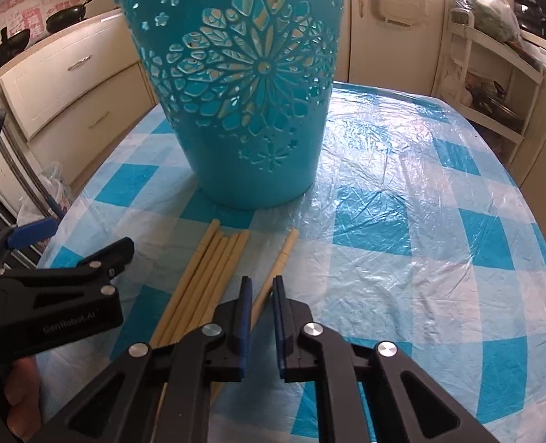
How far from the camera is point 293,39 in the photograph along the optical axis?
80 millimetres

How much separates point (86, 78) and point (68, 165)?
0.425 metres

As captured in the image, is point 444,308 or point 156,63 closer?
point 156,63

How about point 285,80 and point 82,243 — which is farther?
point 82,243

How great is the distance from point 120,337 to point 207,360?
8.7 centimetres

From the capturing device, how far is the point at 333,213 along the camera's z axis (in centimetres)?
16.2

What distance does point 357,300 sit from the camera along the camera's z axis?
122 mm

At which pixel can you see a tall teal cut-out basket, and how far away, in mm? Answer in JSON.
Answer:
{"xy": [247, 96], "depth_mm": 98}

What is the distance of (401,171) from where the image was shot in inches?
7.34

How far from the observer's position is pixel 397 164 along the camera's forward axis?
0.633 feet

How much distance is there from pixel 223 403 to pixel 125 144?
0.291 m

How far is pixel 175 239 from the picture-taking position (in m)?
0.155

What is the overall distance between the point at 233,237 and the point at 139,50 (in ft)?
0.427

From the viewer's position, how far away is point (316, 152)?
0.156 metres

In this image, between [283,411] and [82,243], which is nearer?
[283,411]

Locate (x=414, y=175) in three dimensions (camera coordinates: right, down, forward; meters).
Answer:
(0.128, -0.042, 0.183)

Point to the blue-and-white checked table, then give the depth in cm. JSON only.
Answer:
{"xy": [417, 238], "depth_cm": 14.3}

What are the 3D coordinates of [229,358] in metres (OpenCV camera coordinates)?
(-0.014, 0.046, 0.068)

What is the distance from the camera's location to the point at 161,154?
22.3cm
